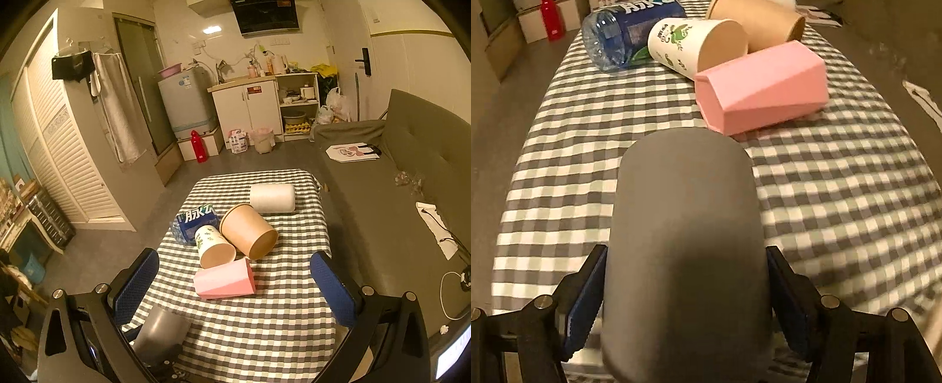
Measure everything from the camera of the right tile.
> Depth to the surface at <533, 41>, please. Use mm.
roughly 1410 millimeters
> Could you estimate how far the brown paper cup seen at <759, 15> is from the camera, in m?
roughly 0.211 meters
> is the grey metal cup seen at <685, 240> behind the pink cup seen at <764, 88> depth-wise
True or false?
false
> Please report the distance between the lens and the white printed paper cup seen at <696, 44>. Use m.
roughly 0.188 meters
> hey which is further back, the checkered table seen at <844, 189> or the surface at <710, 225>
the checkered table seen at <844, 189>
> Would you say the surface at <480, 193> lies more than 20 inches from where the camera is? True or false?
true
